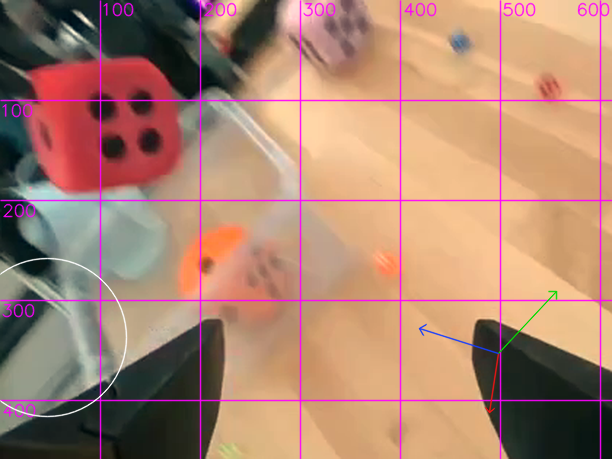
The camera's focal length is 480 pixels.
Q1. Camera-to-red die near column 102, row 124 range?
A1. 30.1 centimetres

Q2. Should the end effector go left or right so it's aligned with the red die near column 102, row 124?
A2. left

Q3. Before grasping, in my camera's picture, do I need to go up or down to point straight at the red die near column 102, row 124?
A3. up

